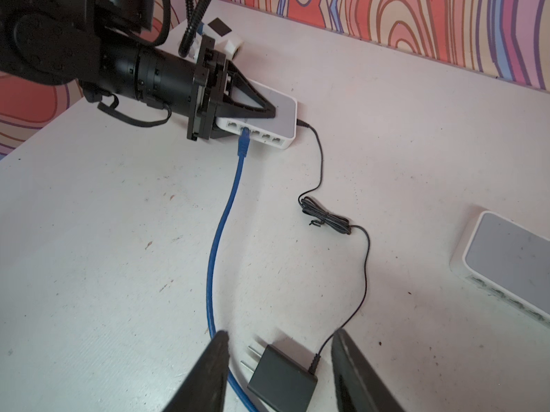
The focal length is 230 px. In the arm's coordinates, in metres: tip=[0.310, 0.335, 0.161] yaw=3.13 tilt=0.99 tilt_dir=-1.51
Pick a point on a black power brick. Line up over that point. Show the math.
Black power brick: pixel (281, 381)
Going straight down, the gripper lands at: (291, 348)
Gap right in the image ≈ -0.009 m
Gap up in the image ≈ -0.022 m
Image right, in the arm's axes = (cos(yaw), sin(yaw)) = (cos(3.13), sin(3.13)) = (-1.000, 0.012)
Image up, in the arm's axes = (-sin(yaw), cos(yaw)) = (-0.012, -1.000)
Move = gap right × image right + gap up × image up = -0.009 × (-1.000, 0.012) + (-0.022) × (-0.012, -1.000) = (0.009, 0.022) m
Target = tip + move = (0.310, 0.335) + (0.009, 0.022) = (0.319, 0.357) m
Length of the move = √(0.009² + 0.022²) = 0.024 m
Lined up before the move (within 0.02 m)? 0.024 ≥ 0.02, so no
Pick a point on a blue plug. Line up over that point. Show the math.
Blue plug: pixel (243, 142)
Going straight down, the gripper lands at: (291, 348)
Gap right in the image ≈ -0.047 m
Gap up in the image ≈ 0.207 m
Image right, in the arm's axes = (cos(yaw), sin(yaw)) = (cos(3.13), sin(3.13)) = (-1.000, 0.012)
Image up, in the arm's axes = (-sin(yaw), cos(yaw)) = (-0.012, -1.000)
Move = gap right × image right + gap up × image up = -0.047 × (-1.000, 0.012) + 0.207 × (-0.012, -1.000) = (0.045, -0.208) m
Target = tip + move = (0.310, 0.335) + (0.045, -0.208) = (0.355, 0.127) m
Length of the move = √(0.045² + (-0.208)²) = 0.213 m
Lined up before the move (within 0.02 m)? 0.213 ≥ 0.02, so no
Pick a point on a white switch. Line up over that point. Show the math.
White switch: pixel (282, 105)
Going straight down, the gripper lands at: (291, 348)
Gap right in the image ≈ 0.001 m
Gap up in the image ≈ 0.270 m
Image right, in the arm's axes = (cos(yaw), sin(yaw)) = (cos(3.13), sin(3.13)) = (-1.000, 0.012)
Image up, in the arm's axes = (-sin(yaw), cos(yaw)) = (-0.012, -1.000)
Move = gap right × image right + gap up × image up = 0.001 × (-1.000, 0.012) + 0.270 × (-0.012, -1.000) = (-0.004, -0.270) m
Target = tip + move = (0.310, 0.335) + (-0.004, -0.270) = (0.306, 0.065) m
Length of the move = √((-0.004)² + (-0.270)²) = 0.270 m
Lined up before the move (within 0.02 m)? 0.270 ≥ 0.02, so no
